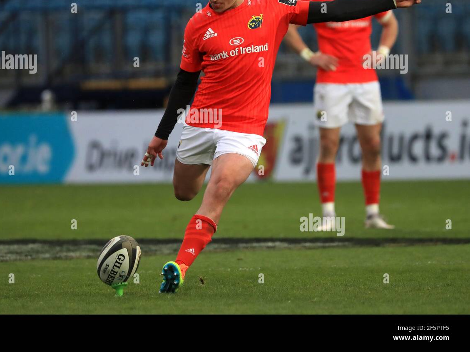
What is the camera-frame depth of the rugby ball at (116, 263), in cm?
593.8
